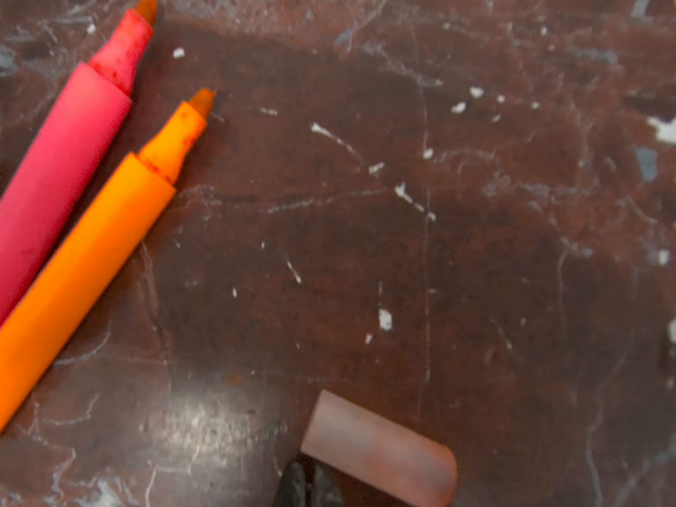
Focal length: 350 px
The actual length of the pale pinkish pen cap at pixel (353, 439) is close to 4 centimeters.
Straight-line distance, the pale pinkish pen cap at pixel (353, 439) to the red-pink pen at pixel (91, 107): 11 centimeters.
